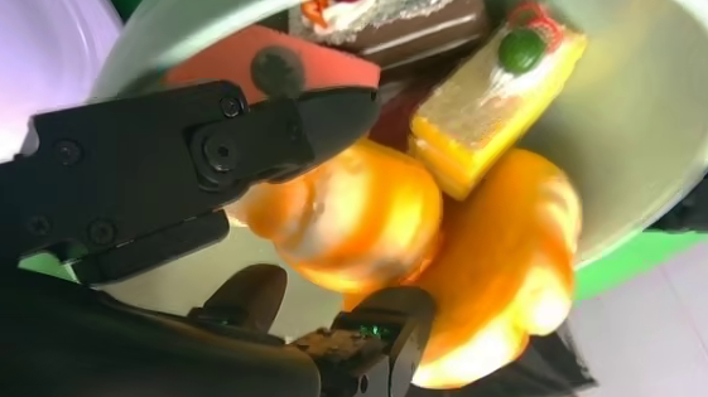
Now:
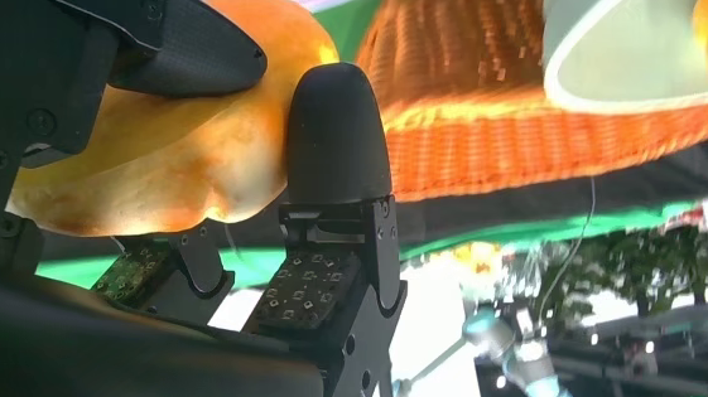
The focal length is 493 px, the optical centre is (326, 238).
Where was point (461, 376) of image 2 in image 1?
out of view
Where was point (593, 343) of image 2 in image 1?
out of view
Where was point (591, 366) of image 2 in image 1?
out of view
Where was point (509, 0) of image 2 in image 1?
hidden
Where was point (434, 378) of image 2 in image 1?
out of view
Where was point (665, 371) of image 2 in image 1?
out of view
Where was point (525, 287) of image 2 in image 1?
out of view
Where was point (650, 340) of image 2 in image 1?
out of view
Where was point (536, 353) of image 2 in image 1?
out of view
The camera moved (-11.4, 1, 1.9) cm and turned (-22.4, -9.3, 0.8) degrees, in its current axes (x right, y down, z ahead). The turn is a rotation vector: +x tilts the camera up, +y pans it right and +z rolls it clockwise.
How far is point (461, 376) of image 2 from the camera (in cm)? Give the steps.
Match in image 1: out of view, so can't triangulate
Depth by eye: about 182.5 cm
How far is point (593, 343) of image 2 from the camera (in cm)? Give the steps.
Match in image 1: out of view, so can't triangulate
Depth by eye: about 537.8 cm
